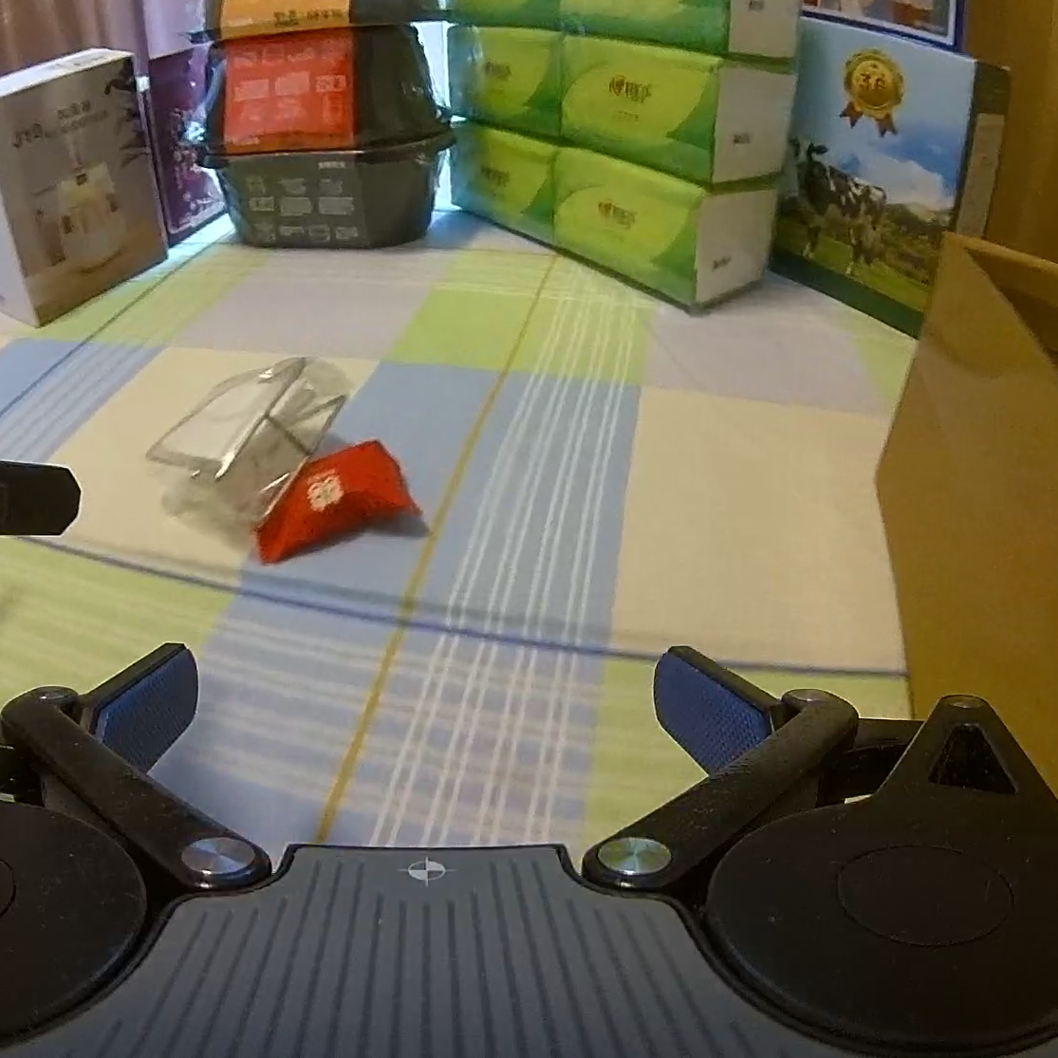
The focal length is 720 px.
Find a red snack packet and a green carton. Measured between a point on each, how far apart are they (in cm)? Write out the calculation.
Red snack packet: at (344, 490), depth ≈ 28.2 cm
Green carton: at (682, 113), depth ≈ 36.0 cm
Offset across the image ≈ 28.6 cm
Depth offset = 36.0 - 28.2 = 7.8 cm
Total distance = √(offset across the image² + depth offset²) = √(28.6² + 7.8²) = 29.6 cm
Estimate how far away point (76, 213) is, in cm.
45.7
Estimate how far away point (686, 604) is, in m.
0.254
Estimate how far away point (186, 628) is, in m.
0.260
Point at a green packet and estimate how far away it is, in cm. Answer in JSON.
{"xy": [503, 75], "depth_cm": 46.9}
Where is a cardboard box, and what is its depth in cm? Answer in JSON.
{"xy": [45, 156], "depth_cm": 41.6}
